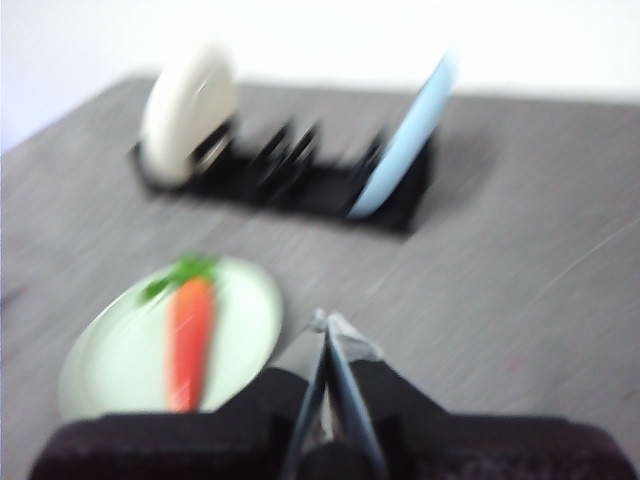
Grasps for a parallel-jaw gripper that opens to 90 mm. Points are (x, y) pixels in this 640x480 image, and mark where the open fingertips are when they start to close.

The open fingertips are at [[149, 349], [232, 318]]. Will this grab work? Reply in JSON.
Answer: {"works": true}

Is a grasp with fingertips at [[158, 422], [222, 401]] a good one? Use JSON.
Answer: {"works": false, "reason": "off_balance"}

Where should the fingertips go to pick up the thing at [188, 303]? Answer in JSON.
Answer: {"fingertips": [[163, 334], [222, 316]]}

